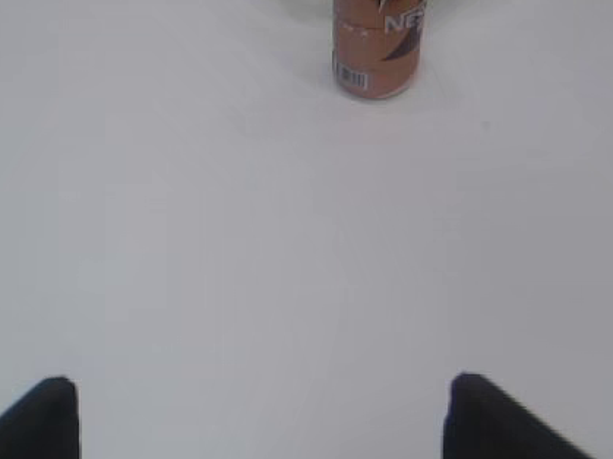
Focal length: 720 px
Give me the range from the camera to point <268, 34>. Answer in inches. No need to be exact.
~21in
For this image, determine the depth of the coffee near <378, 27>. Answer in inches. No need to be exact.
~17in
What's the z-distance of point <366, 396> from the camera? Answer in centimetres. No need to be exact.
~36cm
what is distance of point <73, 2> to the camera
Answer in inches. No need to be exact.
~22in
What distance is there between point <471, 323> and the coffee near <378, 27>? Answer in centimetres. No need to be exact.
~18cm
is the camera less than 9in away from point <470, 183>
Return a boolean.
false
